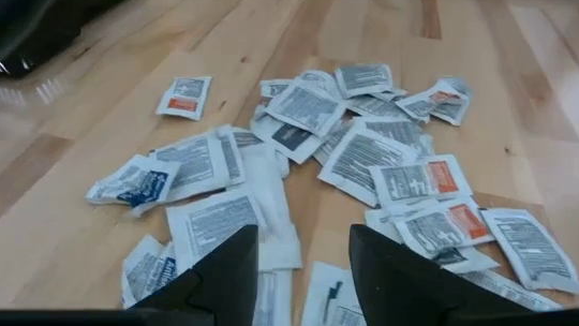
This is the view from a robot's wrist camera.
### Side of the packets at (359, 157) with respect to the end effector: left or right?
Right

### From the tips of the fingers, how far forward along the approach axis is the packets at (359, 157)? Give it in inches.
4.9 inches

